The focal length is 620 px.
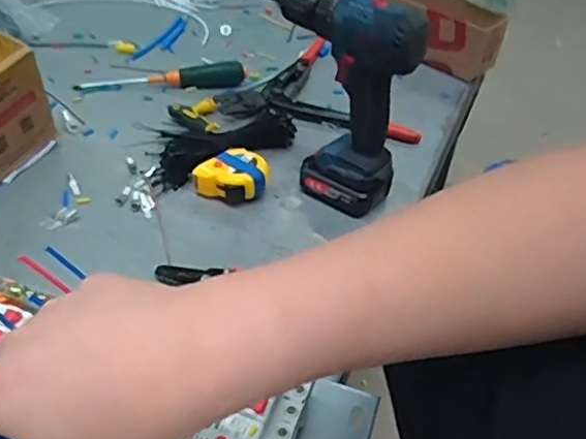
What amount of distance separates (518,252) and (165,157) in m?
0.510

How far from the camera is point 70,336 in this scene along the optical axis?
0.893 feet

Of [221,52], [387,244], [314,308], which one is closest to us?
[314,308]

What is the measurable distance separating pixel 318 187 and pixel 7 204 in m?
0.340

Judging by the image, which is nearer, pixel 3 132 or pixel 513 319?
pixel 513 319

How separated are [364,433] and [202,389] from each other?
0.245 metres

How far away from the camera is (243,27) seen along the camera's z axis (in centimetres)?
109.1

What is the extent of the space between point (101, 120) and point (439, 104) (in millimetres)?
473

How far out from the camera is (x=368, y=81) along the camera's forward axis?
63.5 centimetres

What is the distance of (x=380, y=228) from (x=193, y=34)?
0.837 metres

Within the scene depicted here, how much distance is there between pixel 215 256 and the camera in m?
0.627

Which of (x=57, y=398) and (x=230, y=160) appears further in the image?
(x=230, y=160)

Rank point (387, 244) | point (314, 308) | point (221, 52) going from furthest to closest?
point (221, 52)
point (387, 244)
point (314, 308)

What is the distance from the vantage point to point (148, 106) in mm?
853

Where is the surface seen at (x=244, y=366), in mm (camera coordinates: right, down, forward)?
(-20, 60, 255)

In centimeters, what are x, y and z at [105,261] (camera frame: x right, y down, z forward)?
(-18.6, 4.2, 62.3)

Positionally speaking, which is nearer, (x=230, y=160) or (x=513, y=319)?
(x=513, y=319)

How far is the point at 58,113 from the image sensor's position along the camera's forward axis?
812 mm

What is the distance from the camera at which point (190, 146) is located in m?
0.737

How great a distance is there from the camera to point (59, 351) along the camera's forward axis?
26.9cm

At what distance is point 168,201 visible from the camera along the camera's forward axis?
0.699 m

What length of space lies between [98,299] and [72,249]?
0.372 m

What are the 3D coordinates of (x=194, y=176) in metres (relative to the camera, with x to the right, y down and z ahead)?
(-0.111, -0.049, 0.705)
